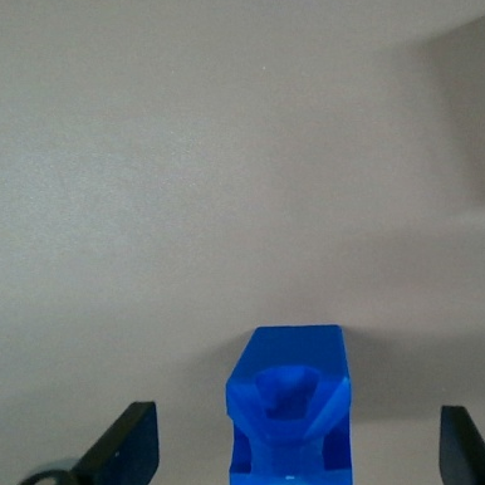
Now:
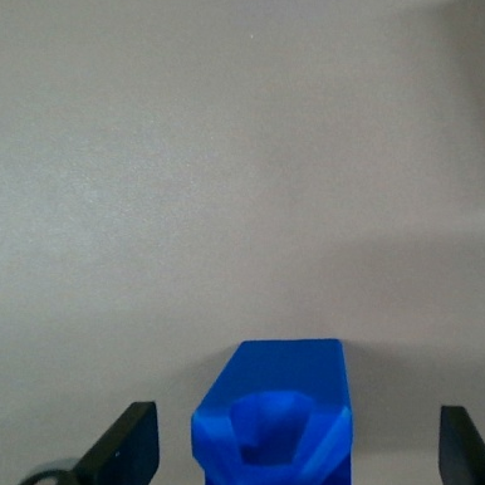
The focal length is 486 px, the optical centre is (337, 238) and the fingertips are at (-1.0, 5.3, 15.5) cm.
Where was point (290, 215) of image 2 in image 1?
[297, 220]
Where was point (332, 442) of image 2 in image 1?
[335, 403]
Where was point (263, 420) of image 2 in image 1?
[279, 388]
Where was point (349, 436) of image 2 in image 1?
[349, 399]
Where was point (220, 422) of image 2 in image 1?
[249, 388]
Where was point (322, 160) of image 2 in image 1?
[324, 173]
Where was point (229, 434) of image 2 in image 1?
[256, 396]
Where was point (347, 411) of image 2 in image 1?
[347, 380]
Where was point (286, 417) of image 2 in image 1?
[298, 385]
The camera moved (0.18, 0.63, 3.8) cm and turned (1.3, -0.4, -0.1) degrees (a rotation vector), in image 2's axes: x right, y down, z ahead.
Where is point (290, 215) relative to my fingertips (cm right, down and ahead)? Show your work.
Match in image 1: (297, 220)
Lens distortion: small
Corrected for the turn = (297, 220) rotated by (-1.3, 0.4, 0.1) degrees = (300, 231)
Parallax in y = 231 - 215 = 16 px
Pixels from centre = 231 - 238 = -7 px
Depth = (focal length · move down - pixels from centre · move ahead) / parallax = (486 · 0.63 - (-7) · 3.8) / 16 = (306.18 - (-26.6)) / 16 = 332.78 / 16 = 20.8 cm
Right of the camera = (x - centre x) · depth / focal length = (290 - 337) · 20.8 / 486 = -2.0 cm
Down from the camera = (y - centre y) · depth / focal length = (215 - 238) · 20.8 / 486 = -1.0 cm
Offset = (right, down, depth) - fingertips = (-2.0, -1.0, 20.8) - (-1.0, 5.3, 15.5) = (-1.0, -6.3, 5.3) cm
If I closed now, would that point be between the fingertips? no
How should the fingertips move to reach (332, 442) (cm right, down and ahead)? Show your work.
Match in image 1: (335, 403)
Lens distortion: small
Corrected for the turn = (335, 403) rotated by (-1.3, 0.4, 0.1) degrees = (338, 415)
Parallax in y = 415 - 442 = -27 px
Pixels from centre = 415 - 238 = 177 px
Depth = (focal length · move down - pixels from centre · move ahead) / parallax = (486 · 0.63 - 177 · 3.8) / (-27) = (306.18 - 672.6) / (-27) = -366.42 / (-27) = 13.6 cm
Right of the camera = (x - centre x) · depth / focal length = (332 - 337) · 13.6 / 486 = -0.1 cm
Down from the camera = (y - centre y) · depth / focal length = (442 - 238) · 13.6 / 486 = 5.7 cm
Offset = (right, down, depth) - fingertips = (-0.1, 5.7, 13.6) - (-1.0, 5.3, 15.5) = (0.9, 0.4, -1.9) cm
If I closed now, would that point be between the fingertips? yes
